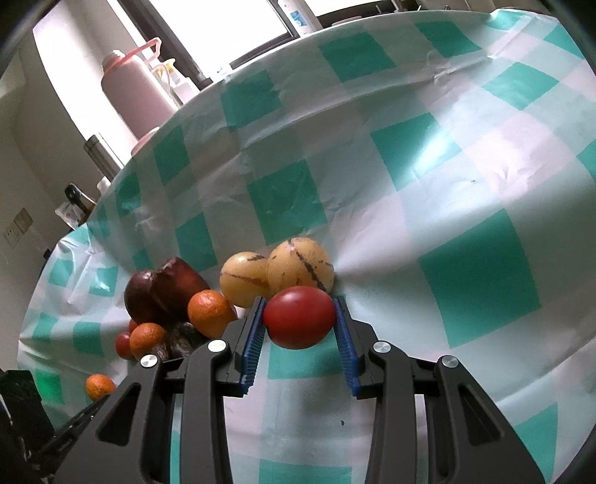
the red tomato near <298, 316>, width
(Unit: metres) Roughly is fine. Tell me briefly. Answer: To fit around the red tomato near <298, 316>, the fingers should spread 0.03 metres.
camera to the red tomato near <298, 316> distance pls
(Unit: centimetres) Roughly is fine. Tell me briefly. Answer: The red tomato near <298, 316> has a depth from the camera of 10 centimetres.
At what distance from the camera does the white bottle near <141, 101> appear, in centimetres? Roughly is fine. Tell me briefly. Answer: Along the camera's viewing axis, the white bottle near <141, 101> is 35 centimetres out.
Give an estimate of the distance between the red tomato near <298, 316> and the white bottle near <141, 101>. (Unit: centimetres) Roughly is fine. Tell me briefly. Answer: distance from the red tomato near <298, 316> to the white bottle near <141, 101> is roughly 57 centimetres
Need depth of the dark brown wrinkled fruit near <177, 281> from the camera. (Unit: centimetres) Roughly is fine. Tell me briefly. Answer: The dark brown wrinkled fruit near <177, 281> has a depth from the camera of 17 centimetres.
